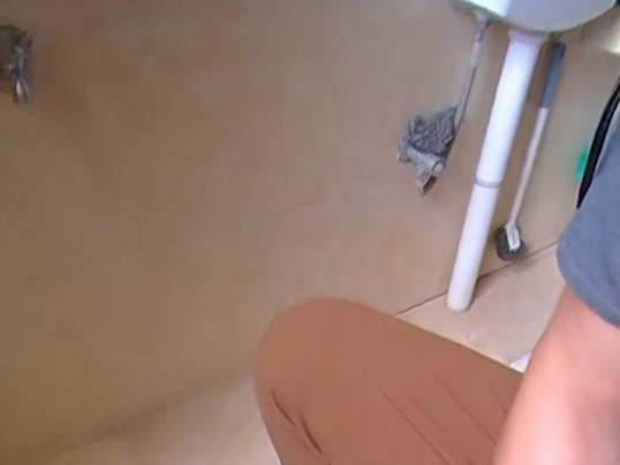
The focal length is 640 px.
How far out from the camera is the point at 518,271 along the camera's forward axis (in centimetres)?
145.1

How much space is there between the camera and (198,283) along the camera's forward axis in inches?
40.37

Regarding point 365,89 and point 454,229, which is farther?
point 454,229

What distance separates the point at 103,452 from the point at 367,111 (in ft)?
2.136

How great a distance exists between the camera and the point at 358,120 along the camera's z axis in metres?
1.032

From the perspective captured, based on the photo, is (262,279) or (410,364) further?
(262,279)

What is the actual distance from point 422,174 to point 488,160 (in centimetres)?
16.0

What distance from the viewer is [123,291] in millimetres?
950

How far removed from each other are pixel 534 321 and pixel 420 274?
0.269 metres

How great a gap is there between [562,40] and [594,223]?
3.410 feet

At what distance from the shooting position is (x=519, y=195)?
1373mm

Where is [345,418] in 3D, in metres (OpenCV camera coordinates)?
(0.026, 0.138, 0.477)

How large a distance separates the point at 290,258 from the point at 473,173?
41.5 cm

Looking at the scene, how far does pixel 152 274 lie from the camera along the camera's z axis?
3.146 feet

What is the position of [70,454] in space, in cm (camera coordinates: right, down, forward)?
(-33.2, 30.8, 89.6)

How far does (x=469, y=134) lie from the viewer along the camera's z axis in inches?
46.28

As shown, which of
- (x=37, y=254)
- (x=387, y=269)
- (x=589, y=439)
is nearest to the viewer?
(x=589, y=439)

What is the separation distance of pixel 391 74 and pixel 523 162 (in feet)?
1.341

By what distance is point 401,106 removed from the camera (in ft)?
3.772

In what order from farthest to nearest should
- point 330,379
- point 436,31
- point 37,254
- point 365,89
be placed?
point 436,31
point 365,89
point 37,254
point 330,379

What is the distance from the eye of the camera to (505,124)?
113.9 centimetres

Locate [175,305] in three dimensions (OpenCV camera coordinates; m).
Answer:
(-0.212, 0.116, 1.018)

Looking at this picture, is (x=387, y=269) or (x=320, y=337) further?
(x=387, y=269)
